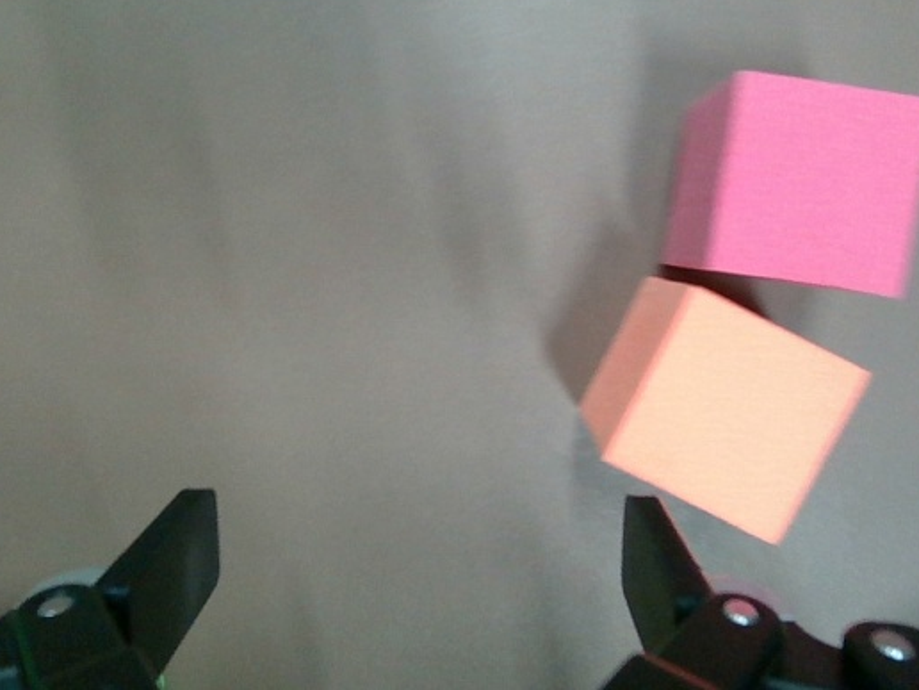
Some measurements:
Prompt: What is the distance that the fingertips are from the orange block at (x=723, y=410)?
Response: It's 9.9 centimetres.

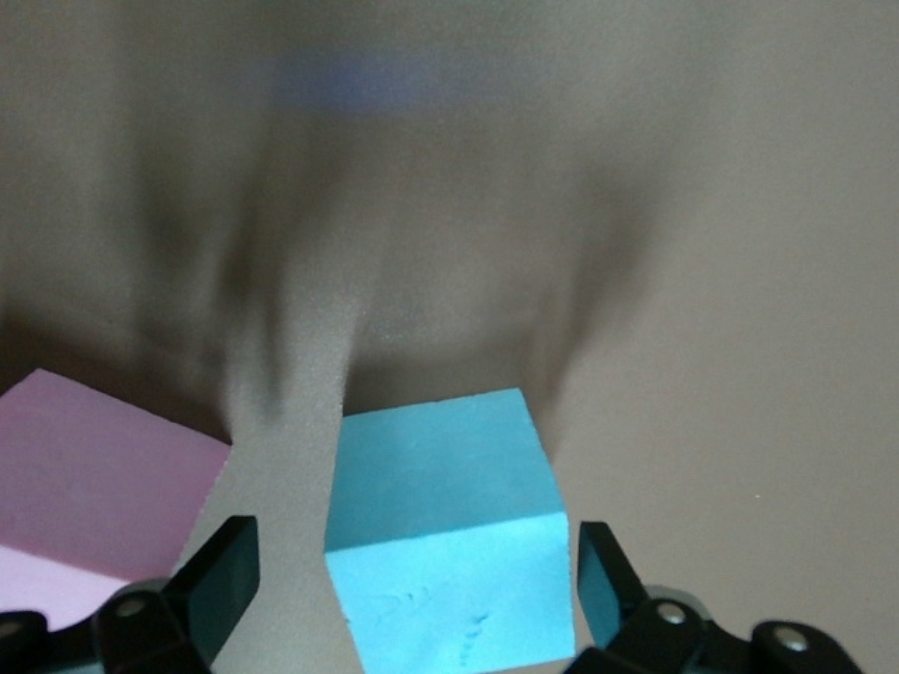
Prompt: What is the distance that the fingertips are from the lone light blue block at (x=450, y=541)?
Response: It's 3.5 centimetres.

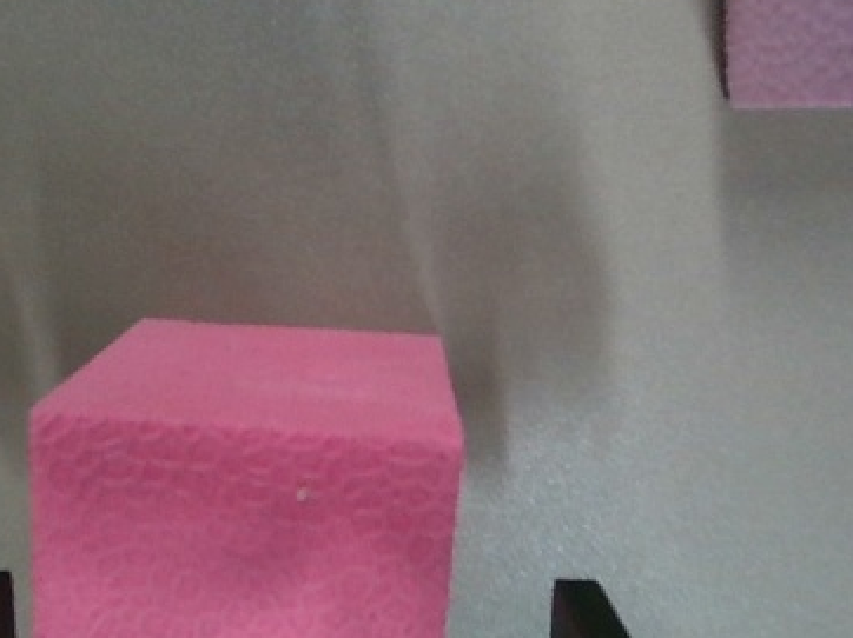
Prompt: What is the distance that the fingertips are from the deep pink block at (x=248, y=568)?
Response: It's 4.5 centimetres.

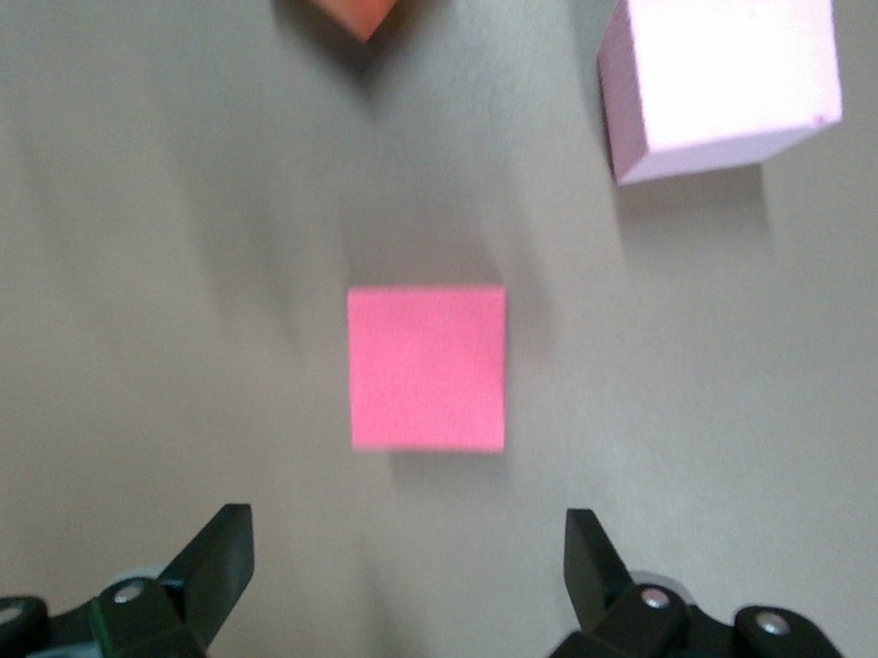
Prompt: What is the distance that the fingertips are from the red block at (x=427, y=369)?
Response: It's 6.0 centimetres.

